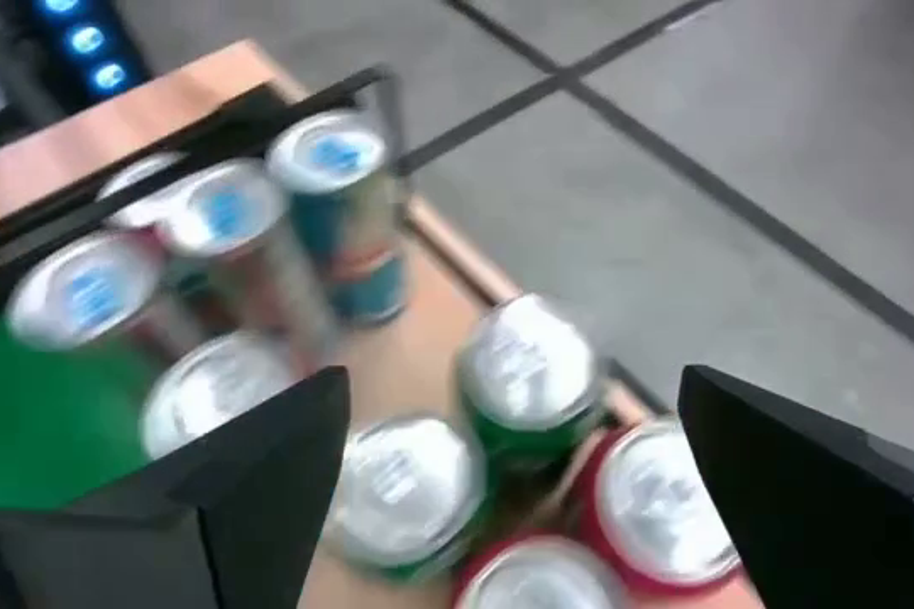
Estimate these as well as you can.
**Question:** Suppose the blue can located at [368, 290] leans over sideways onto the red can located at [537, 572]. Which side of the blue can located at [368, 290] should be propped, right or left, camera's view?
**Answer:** right

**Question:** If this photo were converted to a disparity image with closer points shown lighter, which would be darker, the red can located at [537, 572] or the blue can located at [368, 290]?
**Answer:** the blue can

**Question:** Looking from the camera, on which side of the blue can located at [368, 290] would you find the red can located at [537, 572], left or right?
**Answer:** right

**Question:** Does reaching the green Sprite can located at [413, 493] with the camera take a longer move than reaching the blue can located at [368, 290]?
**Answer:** no

